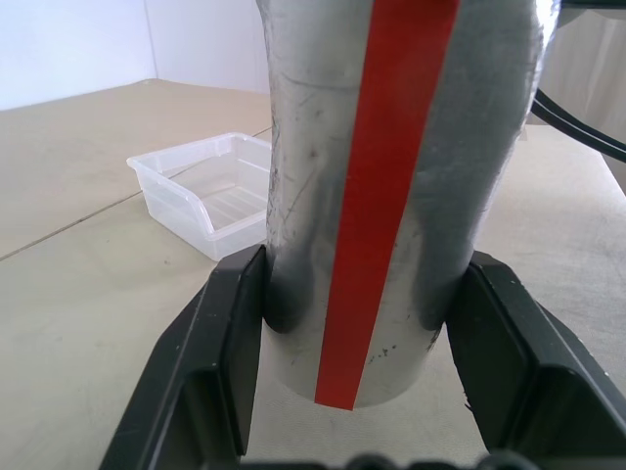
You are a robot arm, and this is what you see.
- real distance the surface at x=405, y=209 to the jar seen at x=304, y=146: 20 millimetres
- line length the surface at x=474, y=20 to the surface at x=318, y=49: 22 millimetres
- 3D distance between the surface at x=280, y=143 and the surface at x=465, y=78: 31 millimetres
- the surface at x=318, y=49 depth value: 57 millimetres
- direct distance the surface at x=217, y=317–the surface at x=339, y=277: 23 millimetres
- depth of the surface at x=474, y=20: 53 millimetres
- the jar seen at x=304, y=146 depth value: 64 millimetres
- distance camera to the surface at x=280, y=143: 68 millimetres
